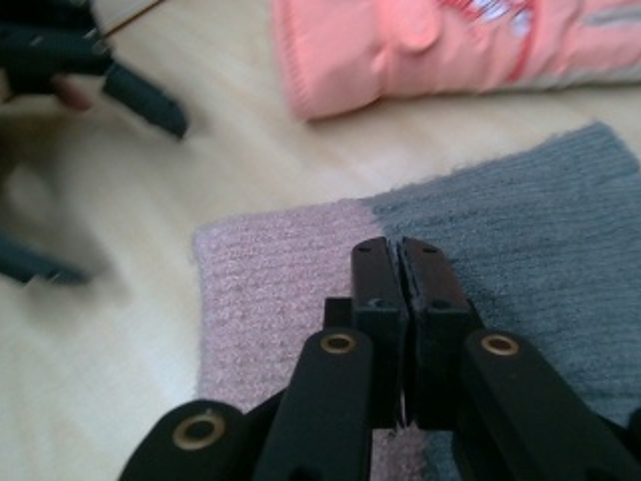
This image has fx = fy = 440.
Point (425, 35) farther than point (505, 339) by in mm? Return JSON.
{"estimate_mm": 101}
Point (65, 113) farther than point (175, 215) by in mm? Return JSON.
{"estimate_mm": 49}
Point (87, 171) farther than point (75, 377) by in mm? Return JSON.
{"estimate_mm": 49}
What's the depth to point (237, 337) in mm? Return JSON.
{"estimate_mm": 164}
